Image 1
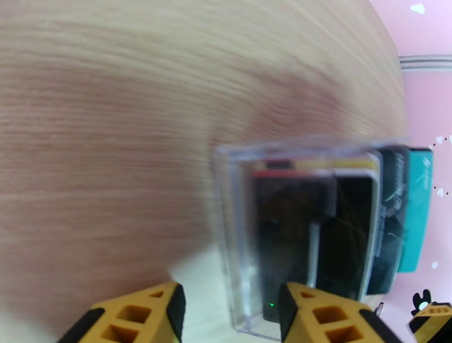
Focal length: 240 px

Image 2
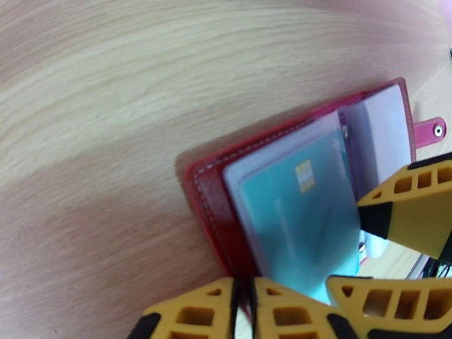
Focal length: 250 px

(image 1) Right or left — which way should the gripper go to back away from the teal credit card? left
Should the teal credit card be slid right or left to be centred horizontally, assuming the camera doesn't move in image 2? left
